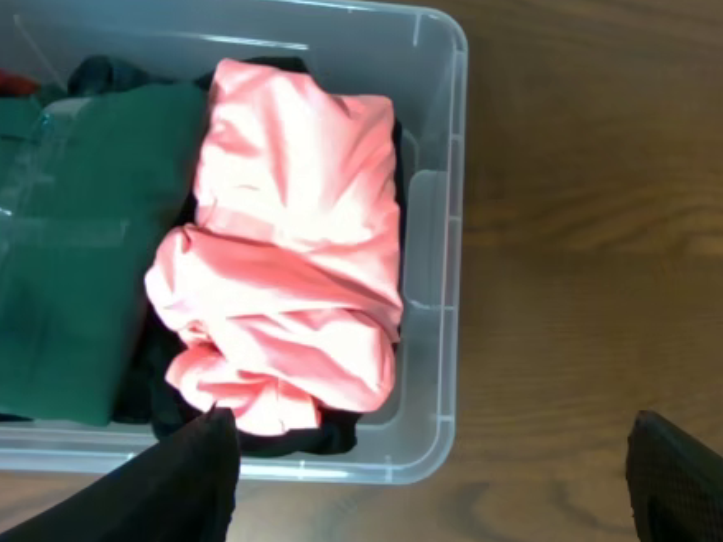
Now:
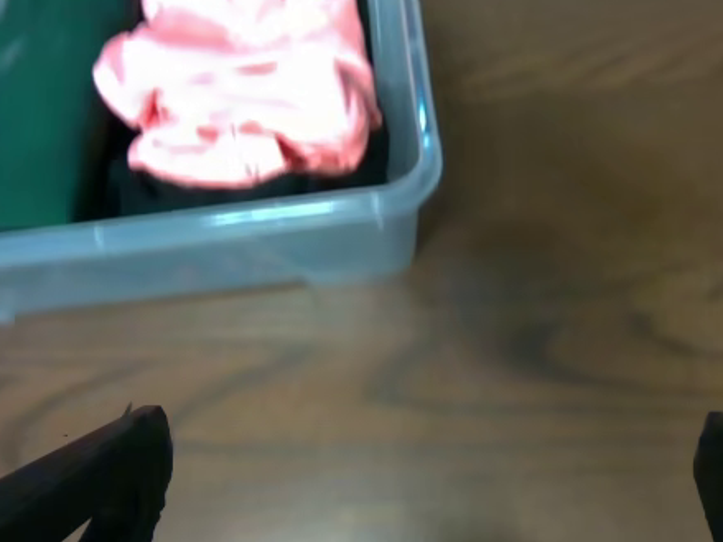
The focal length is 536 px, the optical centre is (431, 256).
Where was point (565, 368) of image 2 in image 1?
[489, 528]
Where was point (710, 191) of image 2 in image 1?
[639, 373]
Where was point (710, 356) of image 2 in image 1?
[610, 529]
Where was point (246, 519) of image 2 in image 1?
out of view
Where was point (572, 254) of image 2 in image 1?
[511, 420]
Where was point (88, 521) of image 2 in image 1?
on the gripper
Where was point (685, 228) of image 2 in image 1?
[612, 406]
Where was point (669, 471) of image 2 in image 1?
out of view
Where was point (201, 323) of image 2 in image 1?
hidden
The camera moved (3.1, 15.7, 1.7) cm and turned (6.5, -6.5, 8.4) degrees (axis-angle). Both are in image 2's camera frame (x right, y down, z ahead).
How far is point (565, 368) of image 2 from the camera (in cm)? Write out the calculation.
Same point in image 1: (489, 528)
Lens distortion: small
Without the rotation = (489, 528) rotated by (-6.5, 6.5, -8.4) degrees = (606, 600)
Disparity in y = 600 - 368 = 232 px
Pixels from centre = 600 - 256 = 344 px
Depth = (focal length * move down - pixels from centre * move ahead) / disparity = (536 * 15.7 - 344 * 1.7) / 232 = (8415.2 - 584.8) / 232 = 7830.4 / 232 = 33.8 cm
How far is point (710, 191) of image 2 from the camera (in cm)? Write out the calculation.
Same point in image 1: (639, 373)
Lens distortion: small
Without the rotation = (639, 373) rotated by (-6.5, 6.5, -8.4) degrees = (741, 407)
Disparity in y = 407 - 191 = 216 px
Pixels from centre = 407 - 256 = 151 px
Depth = (focal length * move down - pixels from centre * move ahead) / disparity = (536 * 15.7 - 151 * 1.7) / 216 = (8415.2 - 256.7) / 216 = 8158.5 / 216 = 37.8 cm
